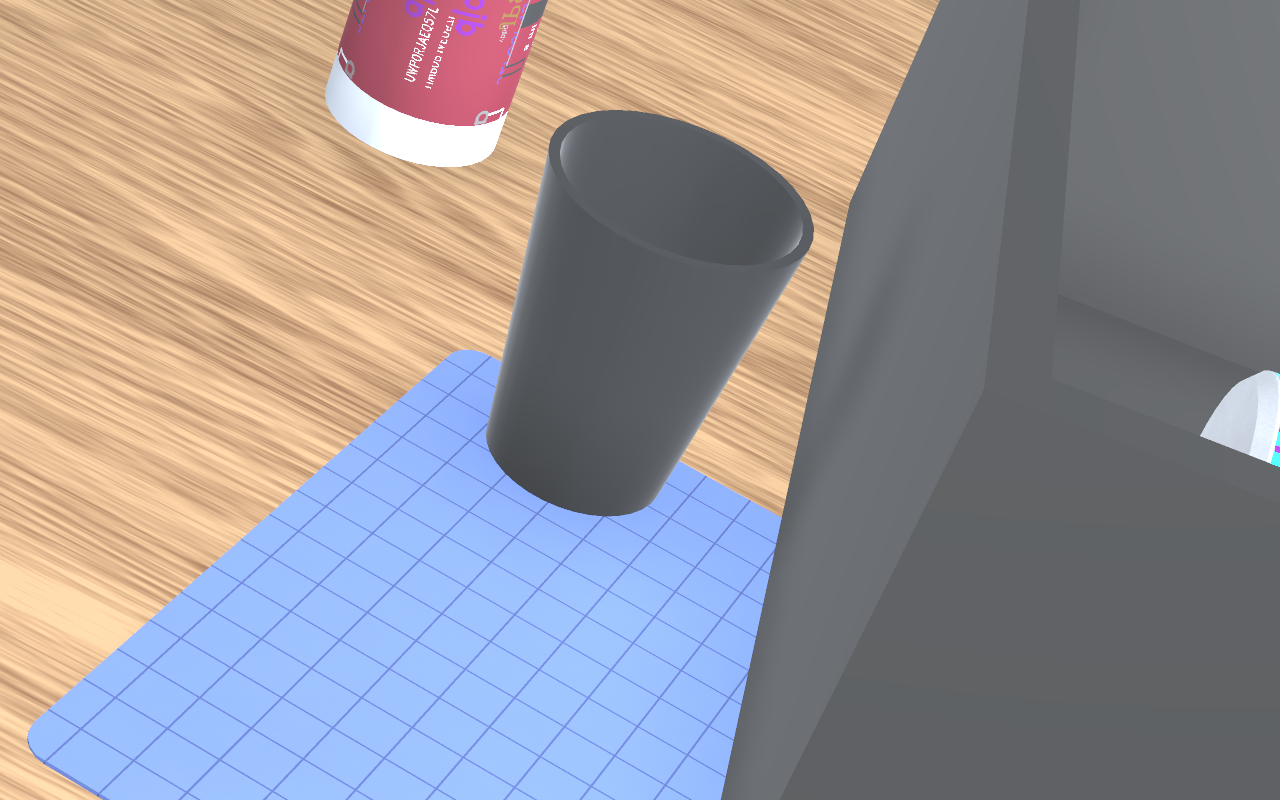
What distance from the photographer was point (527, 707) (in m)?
0.669

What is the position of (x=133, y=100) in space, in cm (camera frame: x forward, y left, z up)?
(83.0, 14.9, 8.8)

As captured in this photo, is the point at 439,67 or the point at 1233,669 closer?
the point at 1233,669

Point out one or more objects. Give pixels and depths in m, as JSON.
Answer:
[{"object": "cup", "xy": [633, 306], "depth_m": 0.692}]

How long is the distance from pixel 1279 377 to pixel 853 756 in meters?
0.250

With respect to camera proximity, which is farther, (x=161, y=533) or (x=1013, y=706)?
(x=161, y=533)

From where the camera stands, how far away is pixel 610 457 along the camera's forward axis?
72.5cm

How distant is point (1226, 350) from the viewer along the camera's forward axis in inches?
36.11

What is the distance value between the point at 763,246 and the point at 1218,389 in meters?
0.229

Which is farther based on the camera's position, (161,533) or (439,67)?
(439,67)

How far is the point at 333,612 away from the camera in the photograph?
26.50 inches

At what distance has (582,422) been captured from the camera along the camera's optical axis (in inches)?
28.28

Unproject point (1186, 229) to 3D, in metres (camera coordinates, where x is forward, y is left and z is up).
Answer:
(0.897, -0.174, 0.054)

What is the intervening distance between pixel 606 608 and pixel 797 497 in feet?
0.225

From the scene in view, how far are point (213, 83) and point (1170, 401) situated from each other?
1.022 ft

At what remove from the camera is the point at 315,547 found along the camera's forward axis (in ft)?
2.265

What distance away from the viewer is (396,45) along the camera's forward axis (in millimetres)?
836

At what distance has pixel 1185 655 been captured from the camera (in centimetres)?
53.7
